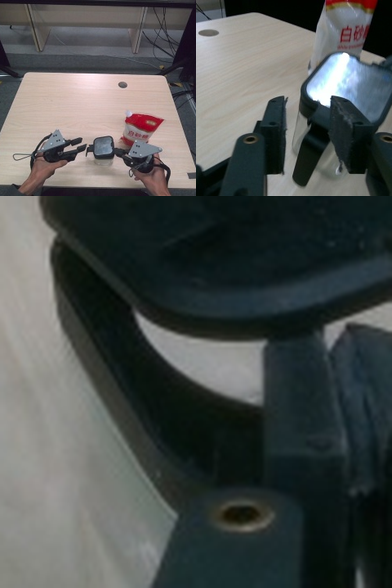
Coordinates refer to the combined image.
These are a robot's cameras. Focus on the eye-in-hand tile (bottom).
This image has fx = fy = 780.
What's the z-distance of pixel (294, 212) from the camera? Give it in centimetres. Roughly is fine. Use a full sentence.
From the lens, pixel (294, 212) is about 15 cm away.

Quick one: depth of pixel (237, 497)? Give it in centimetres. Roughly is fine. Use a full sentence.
Relative to the camera, pixel (237, 497) sits at a depth of 7 cm.

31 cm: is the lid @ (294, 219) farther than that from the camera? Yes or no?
no

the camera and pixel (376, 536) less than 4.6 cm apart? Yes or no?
no

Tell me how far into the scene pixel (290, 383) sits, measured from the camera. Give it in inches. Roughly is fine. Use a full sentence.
The camera sees pixel (290, 383) at a depth of 3 in.

